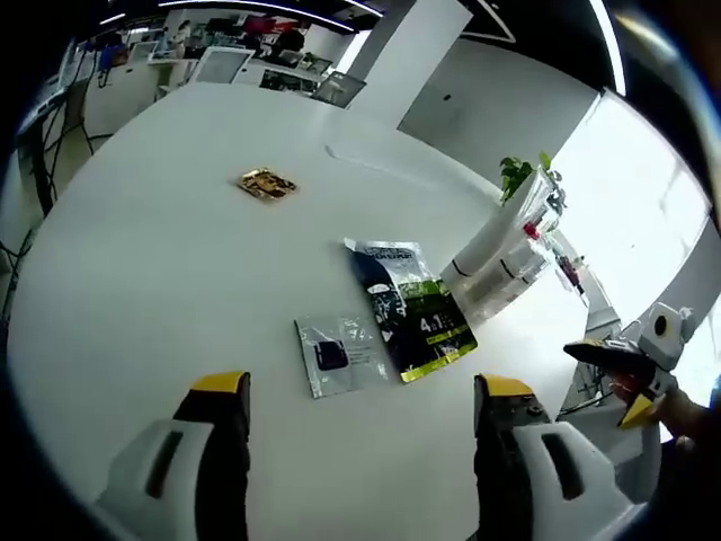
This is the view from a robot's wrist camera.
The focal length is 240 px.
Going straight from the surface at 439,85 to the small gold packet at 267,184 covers three hundred seventy-nine centimetres.
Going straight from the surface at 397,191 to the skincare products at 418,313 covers twenty-seven centimetres.
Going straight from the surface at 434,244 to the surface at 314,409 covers twenty-nine centimetres.
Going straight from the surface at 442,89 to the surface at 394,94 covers one hundred seven centimetres.
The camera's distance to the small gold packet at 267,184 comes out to twenty-six centimetres.
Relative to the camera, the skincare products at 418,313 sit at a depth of twenty-three centimetres.
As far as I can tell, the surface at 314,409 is fourteen centimetres from the camera.
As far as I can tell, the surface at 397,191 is forty-three centimetres from the camera.
